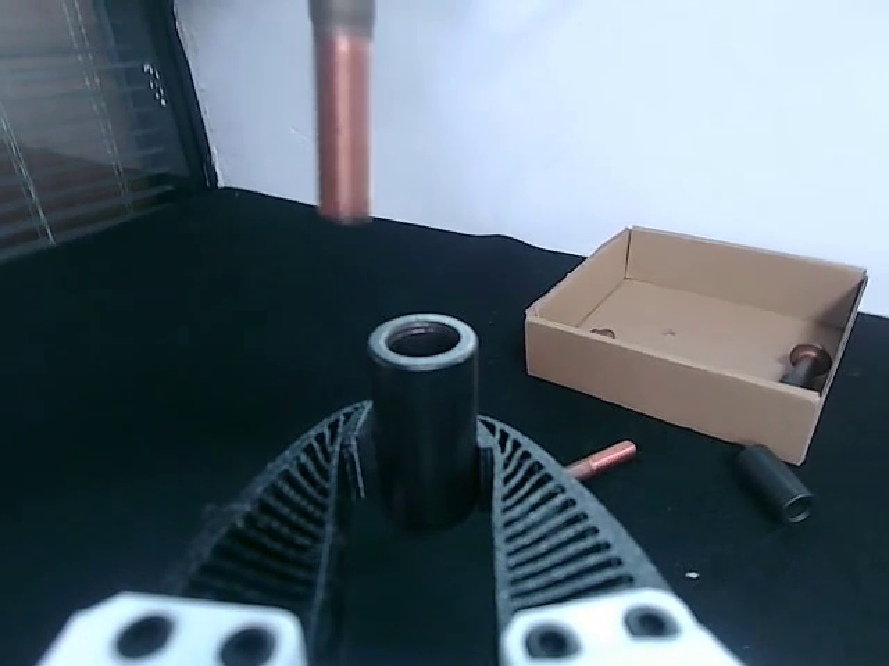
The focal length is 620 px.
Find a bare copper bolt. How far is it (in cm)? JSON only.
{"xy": [621, 451], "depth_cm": 31.3}
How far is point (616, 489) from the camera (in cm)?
30.5
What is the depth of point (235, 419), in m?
0.37
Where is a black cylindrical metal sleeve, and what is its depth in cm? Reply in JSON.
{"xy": [424, 482], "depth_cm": 11.6}
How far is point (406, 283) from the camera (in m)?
0.51
